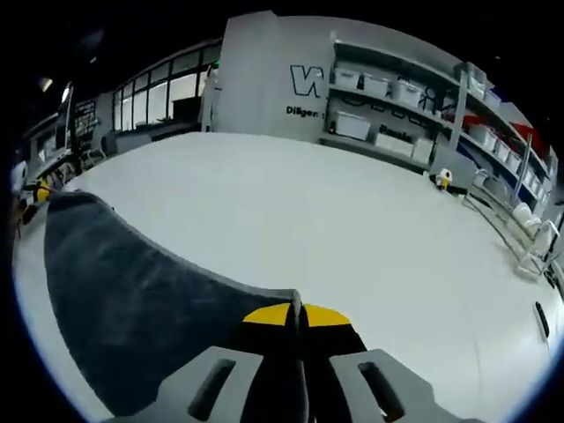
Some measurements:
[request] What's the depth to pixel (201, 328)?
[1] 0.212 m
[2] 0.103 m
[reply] [2] 0.103 m
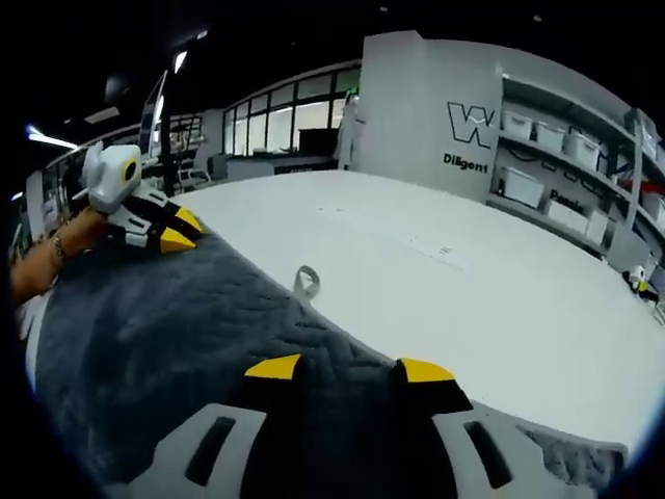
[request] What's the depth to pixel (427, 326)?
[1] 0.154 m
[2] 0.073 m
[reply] [1] 0.154 m
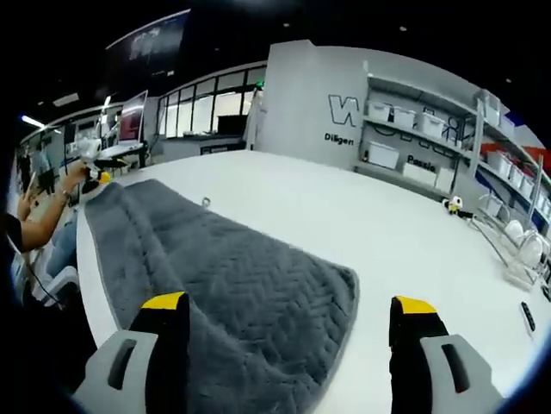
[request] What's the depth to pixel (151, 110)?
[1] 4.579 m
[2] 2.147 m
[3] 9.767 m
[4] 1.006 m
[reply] [1] 4.579 m
